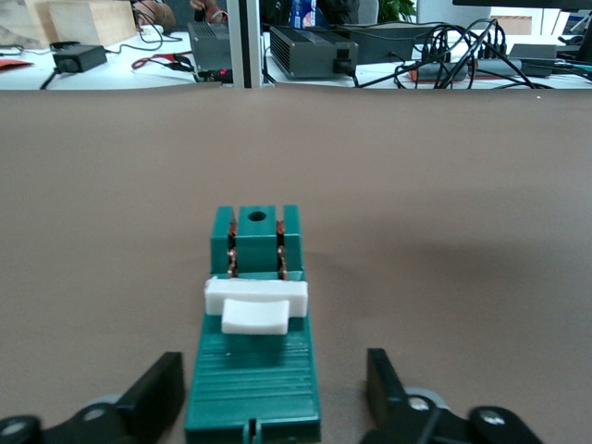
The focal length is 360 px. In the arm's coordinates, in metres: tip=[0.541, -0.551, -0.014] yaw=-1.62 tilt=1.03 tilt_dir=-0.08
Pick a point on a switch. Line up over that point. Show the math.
Switch: at (254, 369)
Where the gripper would land: (276, 361)
Error right in the image ≈ -0.005 m
Error up in the image ≈ -0.027 m
Image right, in the arm's axes = (cos(yaw), sin(yaw)) = (cos(-1.62), sin(-1.62)) = (-0.049, -0.999)
Image up, in the arm's axes = (-sin(yaw), cos(yaw)) = (0.999, -0.049)
Move = error right × image right + error up × image up = -0.005 × (-0.049, -0.999) + (-0.027) × (0.999, -0.049) = (-0.027, 0.006) m
New position = tip + move = (0.541, -0.551) + (-0.027, 0.006) = (0.514, -0.545) m
Distance to move = √((-0.027)² + 0.006²) = 0.028 m
Lined up already (within 0.02 m)? 0.028 ≥ 0.02, so no
